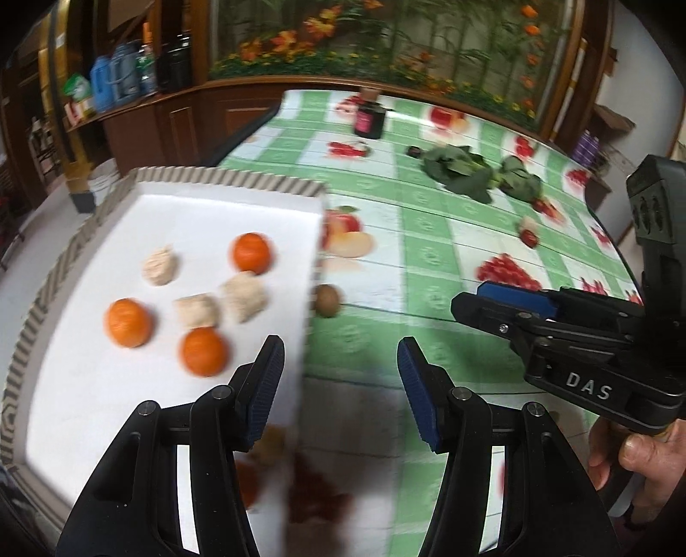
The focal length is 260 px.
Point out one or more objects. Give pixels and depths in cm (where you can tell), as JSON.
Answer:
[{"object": "dark jar", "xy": [368, 120], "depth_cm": 39.1}, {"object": "green checked tablecloth", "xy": [428, 257], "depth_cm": 24.3}, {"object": "white tray", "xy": [107, 385]}, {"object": "brown kiwi", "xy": [326, 300], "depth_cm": 18.2}]

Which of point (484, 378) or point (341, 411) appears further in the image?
point (484, 378)

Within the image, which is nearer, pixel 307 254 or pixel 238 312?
pixel 238 312

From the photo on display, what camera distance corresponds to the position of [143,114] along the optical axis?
817mm

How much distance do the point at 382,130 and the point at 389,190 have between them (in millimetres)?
191

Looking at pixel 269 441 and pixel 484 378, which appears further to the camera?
pixel 484 378

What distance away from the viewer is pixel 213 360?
0.138 meters

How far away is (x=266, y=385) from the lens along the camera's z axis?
85mm

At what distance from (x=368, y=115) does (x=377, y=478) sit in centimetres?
47.8

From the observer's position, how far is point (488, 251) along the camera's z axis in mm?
261

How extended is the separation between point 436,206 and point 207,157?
0.324 m

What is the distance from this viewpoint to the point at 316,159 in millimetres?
343

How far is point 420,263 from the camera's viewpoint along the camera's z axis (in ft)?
0.776

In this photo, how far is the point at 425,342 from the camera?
0.613ft

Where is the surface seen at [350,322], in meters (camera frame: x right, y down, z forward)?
(0.008, 0.031, 0.192)

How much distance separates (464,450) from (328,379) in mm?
120

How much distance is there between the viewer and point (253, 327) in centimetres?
17.4

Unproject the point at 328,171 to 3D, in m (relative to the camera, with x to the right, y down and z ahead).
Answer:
(-0.014, -0.142, 0.324)
